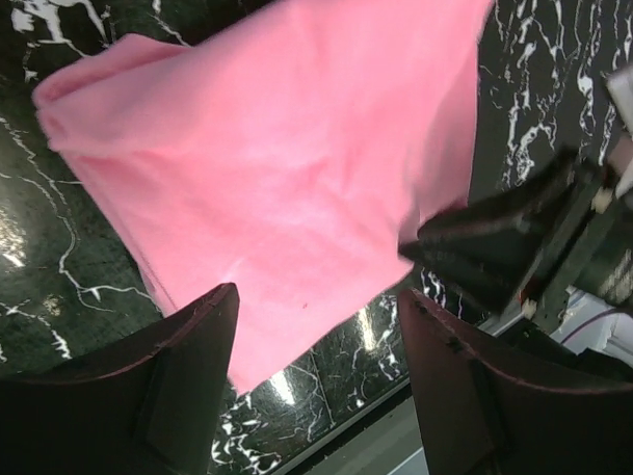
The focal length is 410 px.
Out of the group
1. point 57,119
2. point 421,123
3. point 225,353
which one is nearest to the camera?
point 225,353

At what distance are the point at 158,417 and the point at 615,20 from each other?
472mm

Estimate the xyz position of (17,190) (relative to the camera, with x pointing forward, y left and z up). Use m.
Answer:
(0.186, 0.137, 0.021)

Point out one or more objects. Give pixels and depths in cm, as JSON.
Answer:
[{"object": "pink t-shirt", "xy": [291, 166], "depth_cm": 23.0}]

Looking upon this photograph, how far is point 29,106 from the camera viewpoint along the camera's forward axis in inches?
6.91

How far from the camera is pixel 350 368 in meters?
0.376

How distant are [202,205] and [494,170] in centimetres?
26.9

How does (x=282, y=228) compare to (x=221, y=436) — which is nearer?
(x=282, y=228)

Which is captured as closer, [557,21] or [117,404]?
[117,404]

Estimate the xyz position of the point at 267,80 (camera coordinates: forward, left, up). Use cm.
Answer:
(19.5, 2.3, 7.5)

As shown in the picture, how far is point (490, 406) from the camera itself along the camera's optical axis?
7.1 cm

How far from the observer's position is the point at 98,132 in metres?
0.172

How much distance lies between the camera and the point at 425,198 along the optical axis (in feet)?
0.966

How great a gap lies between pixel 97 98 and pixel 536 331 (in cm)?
54.0

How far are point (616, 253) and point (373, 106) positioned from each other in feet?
0.523

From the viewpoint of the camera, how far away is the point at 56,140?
17.1 cm

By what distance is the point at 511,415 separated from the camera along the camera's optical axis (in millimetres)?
62

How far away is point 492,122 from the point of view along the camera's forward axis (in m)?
0.332
